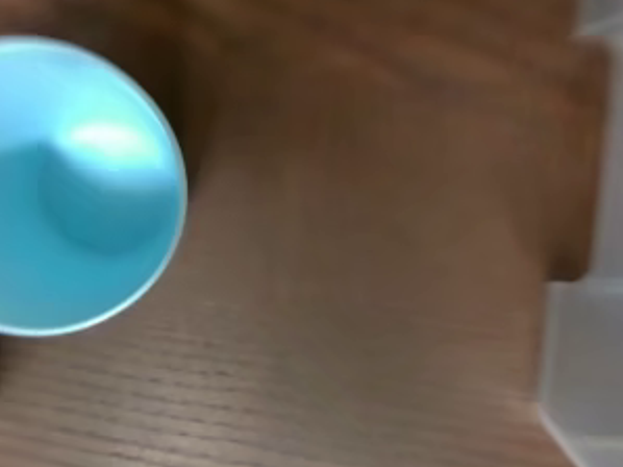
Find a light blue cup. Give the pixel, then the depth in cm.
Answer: (28, 184), 24.8 cm
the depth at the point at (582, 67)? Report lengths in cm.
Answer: approximately 27.3 cm
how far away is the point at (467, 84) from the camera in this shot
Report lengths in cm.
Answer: approximately 27.0 cm
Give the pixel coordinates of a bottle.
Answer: not in view
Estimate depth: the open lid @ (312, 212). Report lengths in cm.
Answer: no open lid in this image
